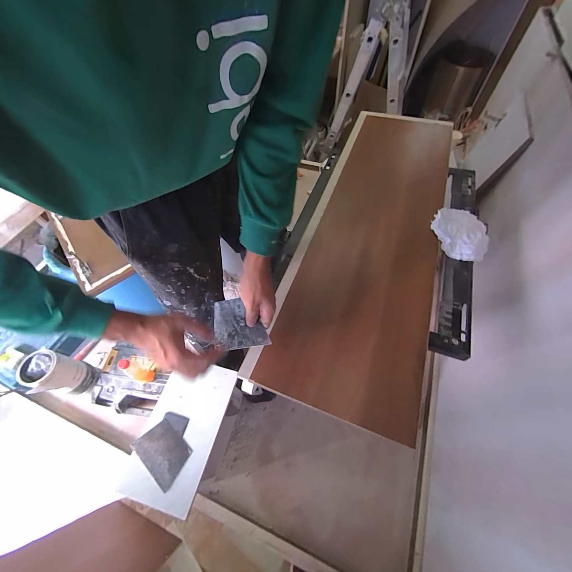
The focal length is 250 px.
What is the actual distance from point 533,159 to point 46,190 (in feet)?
3.427

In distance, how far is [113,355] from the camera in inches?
40.12

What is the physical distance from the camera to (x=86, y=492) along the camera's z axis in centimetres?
149.1

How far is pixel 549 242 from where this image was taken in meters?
0.565

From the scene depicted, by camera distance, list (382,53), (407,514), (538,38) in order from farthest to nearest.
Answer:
(382,53) → (538,38) → (407,514)

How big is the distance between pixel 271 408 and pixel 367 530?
452mm

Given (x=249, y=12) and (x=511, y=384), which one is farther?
(x=511, y=384)

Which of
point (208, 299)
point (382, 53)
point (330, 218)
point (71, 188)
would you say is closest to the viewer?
point (71, 188)

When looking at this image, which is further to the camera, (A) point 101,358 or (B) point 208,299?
(A) point 101,358

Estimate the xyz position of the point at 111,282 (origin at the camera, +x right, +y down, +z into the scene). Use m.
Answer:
(-0.507, -0.010, 0.741)

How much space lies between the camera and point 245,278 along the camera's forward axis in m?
0.420

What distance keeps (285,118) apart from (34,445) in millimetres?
2179

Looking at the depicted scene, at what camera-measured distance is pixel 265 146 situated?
34.4cm

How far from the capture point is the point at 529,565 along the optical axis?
1.349 feet

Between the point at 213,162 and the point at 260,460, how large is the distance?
37.04 inches

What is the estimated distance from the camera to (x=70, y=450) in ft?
5.172

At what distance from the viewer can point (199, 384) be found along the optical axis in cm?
72.9

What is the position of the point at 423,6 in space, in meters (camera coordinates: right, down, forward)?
(0.721, -1.469, 1.337)

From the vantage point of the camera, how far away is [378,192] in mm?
776

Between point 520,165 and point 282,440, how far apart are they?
3.818 feet

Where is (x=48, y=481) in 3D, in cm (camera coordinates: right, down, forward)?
(-134.1, 110.2, 143.4)

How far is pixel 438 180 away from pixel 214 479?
1195 mm

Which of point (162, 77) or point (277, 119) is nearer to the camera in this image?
point (162, 77)
